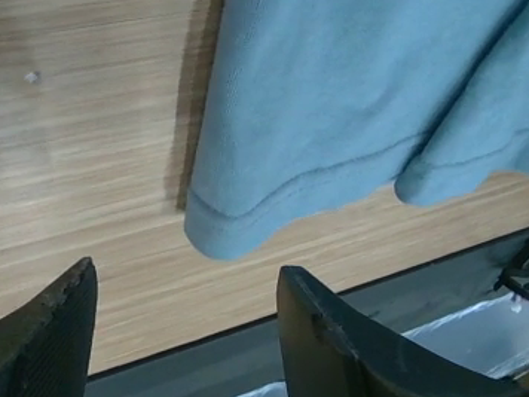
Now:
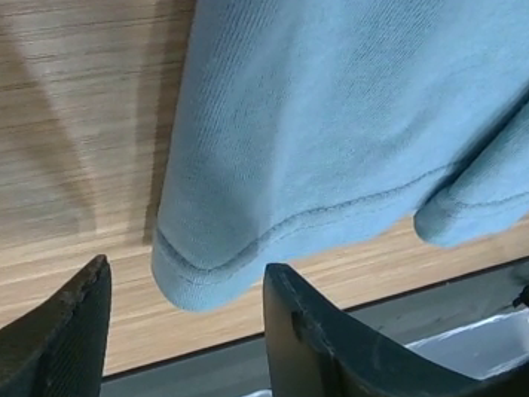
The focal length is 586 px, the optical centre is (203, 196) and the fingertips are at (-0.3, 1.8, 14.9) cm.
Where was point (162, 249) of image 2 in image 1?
[196, 206]
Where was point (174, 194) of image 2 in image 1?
[207, 153]
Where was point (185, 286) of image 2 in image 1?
[216, 235]
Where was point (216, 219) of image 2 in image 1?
[239, 172]
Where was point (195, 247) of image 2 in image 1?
[224, 198]
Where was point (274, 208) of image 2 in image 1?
[282, 168]
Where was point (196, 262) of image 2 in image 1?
[225, 211]
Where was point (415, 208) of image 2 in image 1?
[394, 177]
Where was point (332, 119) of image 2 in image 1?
[322, 90]
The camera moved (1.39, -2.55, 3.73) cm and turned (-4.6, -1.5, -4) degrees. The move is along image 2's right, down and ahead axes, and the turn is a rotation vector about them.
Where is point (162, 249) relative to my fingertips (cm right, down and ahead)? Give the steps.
In image 1: (196, 206)
Lens distortion: small
With the camera's turn undone = (196, 206) rotated by (4.6, 1.5, 4) degrees = (212, 159)
Disparity in y = 159 − 249 = -90 px
Pixels from centre = 159 − 196 = -37 px
Depth = (focal length × move down − pixels from centre × move ahead) ÷ disparity = (586 × (-2.55) − (-37) × 3.73) ÷ (-90) = (-1494.3 − (-138.01)) ÷ (-90) = -1356.29 ÷ (-90) = 15.1 cm
Right of the camera = (x − centre x) × depth ÷ focal length = (162 − 203) × 15.1 ÷ 586 = -1.1 cm
Down from the camera = (y − centre y) × depth ÷ focal length = (249 − 196) × 15.1 ÷ 586 = 1.4 cm
From the fingertips = (right, down, depth) − fingertips = (-1.1, 1.4, 15.1) − (-0.3, 1.8, 14.9) = (-0.8, -0.4, 0.2) cm
Between the fingers? yes
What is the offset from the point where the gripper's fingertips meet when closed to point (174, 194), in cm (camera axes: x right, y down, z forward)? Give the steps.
In image 1: (207, 153)
Lens distortion: small
With the camera's turn undone = (207, 153) rotated by (4.6, 1.5, 4) degrees = (227, 106)
Disparity in y = 106 − 194 = -88 px
Pixels from centre = 106 − 196 = -90 px
Depth = (focal length × move down − pixels from centre × move ahead) ÷ disparity = (586 × (-2.55) − (-90) × 3.73) ÷ (-88) = (-1494.3 − (-335.7)) ÷ (-88) = -1158.6 ÷ (-88) = 13.2 cm
Right of the camera = (x − centre x) × depth ÷ focal length = (174 − 203) × 13.2 ÷ 586 = -0.7 cm
Down from the camera = (y − centre y) × depth ÷ focal length = (194 − 196) × 13.2 ÷ 586 = 0.0 cm
From the fingertips = (right, down, depth) − fingertips = (-0.7, 0.0, 13.2) − (-0.3, 1.8, 14.9) = (-0.4, -1.8, -1.7) cm
Between the fingers? no
